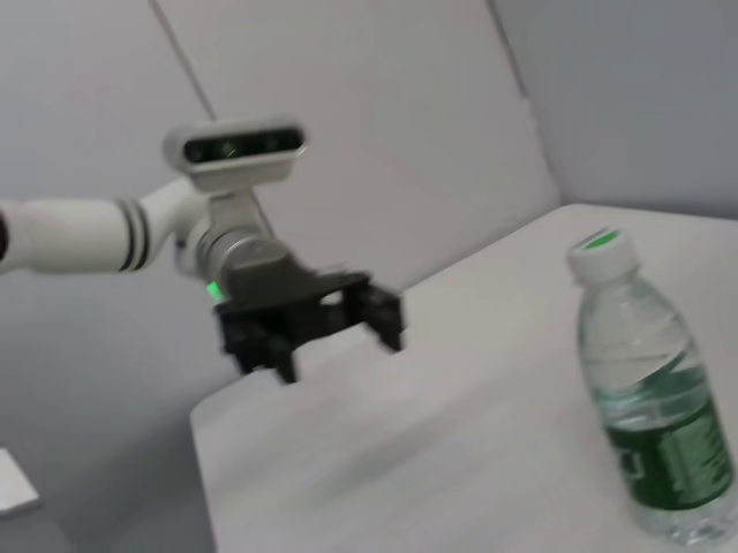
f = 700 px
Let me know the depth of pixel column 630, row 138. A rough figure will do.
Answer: It's 824 millimetres away.
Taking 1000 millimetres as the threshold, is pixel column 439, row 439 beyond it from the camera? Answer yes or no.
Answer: No.
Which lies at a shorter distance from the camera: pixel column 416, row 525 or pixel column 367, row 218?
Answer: It's pixel column 416, row 525.
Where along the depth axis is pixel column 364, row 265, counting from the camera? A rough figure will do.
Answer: 920 millimetres or so.
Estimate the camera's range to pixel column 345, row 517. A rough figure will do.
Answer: Its depth is about 524 millimetres.
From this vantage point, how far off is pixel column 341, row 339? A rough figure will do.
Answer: 861 millimetres or so.
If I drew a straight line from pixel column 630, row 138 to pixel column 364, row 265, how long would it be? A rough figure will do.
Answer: Somewhere around 358 millimetres.
